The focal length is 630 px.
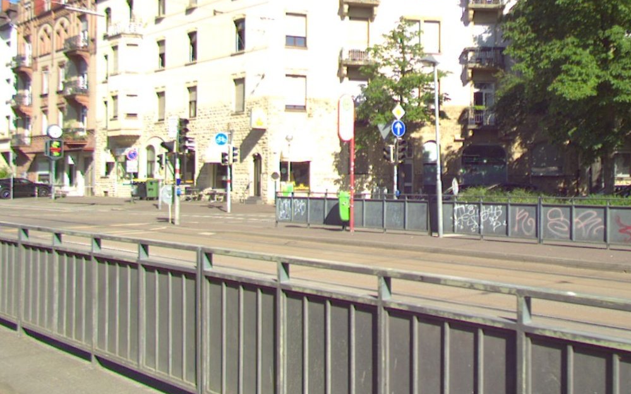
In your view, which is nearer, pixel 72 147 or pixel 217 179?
pixel 217 179

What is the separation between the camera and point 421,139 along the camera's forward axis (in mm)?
36489

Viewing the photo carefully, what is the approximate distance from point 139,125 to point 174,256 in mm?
34500

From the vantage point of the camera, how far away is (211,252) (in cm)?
1352

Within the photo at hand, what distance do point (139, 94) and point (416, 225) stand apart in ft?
114

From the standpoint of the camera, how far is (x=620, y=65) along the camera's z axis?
63.7 feet

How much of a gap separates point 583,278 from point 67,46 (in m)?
50.6

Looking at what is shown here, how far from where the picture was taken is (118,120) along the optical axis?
45.7m

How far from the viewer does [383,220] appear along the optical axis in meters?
15.5

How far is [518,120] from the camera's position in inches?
1422

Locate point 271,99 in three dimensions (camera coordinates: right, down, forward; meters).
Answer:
(-2.38, -5.26, 35.31)

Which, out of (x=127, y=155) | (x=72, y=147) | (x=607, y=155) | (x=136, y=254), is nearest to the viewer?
(x=136, y=254)

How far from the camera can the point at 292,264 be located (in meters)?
11.5

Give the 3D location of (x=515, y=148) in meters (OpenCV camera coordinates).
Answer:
(11.87, -2.78, 36.20)

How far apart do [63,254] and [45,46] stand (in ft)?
167

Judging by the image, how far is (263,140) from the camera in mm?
35577

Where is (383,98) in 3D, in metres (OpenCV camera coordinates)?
(3.42, -4.82, 31.25)

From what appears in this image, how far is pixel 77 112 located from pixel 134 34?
11.1 metres

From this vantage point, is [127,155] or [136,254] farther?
[127,155]

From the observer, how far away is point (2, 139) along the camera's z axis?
2590 inches

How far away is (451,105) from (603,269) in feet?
91.4

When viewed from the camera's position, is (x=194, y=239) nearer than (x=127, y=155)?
Yes

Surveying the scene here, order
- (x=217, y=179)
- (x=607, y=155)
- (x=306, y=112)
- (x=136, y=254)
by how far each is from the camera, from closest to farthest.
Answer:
1. (x=136, y=254)
2. (x=607, y=155)
3. (x=306, y=112)
4. (x=217, y=179)
